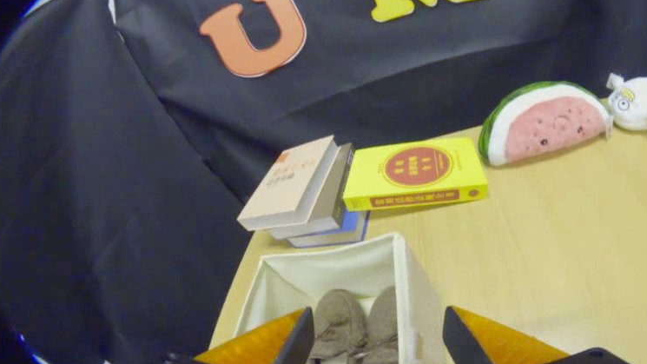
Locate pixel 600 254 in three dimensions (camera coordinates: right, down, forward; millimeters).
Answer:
(372, 118, 226)

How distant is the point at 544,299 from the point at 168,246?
1044mm

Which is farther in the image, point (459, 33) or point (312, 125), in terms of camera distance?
point (312, 125)

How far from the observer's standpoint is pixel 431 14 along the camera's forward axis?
566 millimetres

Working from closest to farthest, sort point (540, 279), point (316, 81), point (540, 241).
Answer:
point (540, 279) → point (540, 241) → point (316, 81)

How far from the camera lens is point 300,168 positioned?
2.184 feet

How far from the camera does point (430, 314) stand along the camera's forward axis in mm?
251

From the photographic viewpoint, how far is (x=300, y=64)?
754 mm

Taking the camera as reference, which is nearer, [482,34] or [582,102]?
[582,102]

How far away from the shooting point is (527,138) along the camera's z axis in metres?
0.42

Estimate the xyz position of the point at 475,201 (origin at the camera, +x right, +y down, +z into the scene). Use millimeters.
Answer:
(270, 41, 448)

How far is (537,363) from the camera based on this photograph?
0.06 m

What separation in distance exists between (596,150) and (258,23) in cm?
96.6

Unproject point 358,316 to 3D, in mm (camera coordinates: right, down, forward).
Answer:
(37, 200, 322)

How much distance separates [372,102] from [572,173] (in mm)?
574

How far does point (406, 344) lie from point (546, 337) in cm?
19.6

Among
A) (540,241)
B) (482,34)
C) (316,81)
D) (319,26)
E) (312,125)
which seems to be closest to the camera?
(540,241)

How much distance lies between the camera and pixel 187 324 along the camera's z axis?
2.693ft

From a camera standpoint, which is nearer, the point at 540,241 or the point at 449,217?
the point at 540,241

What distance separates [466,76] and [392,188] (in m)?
0.46

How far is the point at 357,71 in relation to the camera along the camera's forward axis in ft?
2.38

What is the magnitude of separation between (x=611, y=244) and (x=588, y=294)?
108 millimetres

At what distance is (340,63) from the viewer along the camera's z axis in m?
0.72
